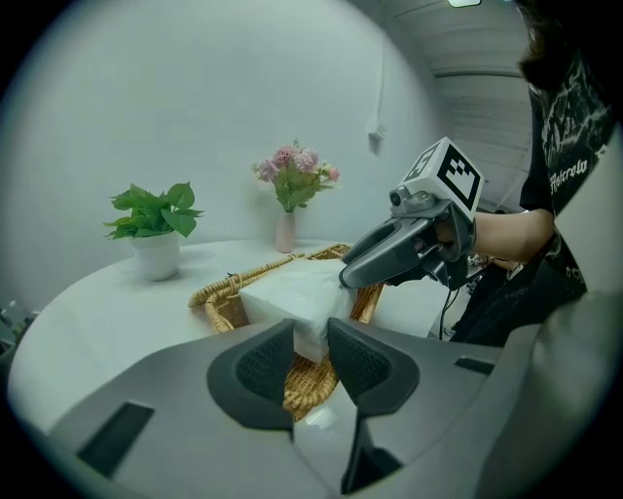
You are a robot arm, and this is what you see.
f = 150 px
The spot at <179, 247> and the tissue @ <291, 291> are 30.2cm apart.
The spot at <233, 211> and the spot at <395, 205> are 46.2cm apart.
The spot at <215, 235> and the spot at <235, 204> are 12.3cm apart.
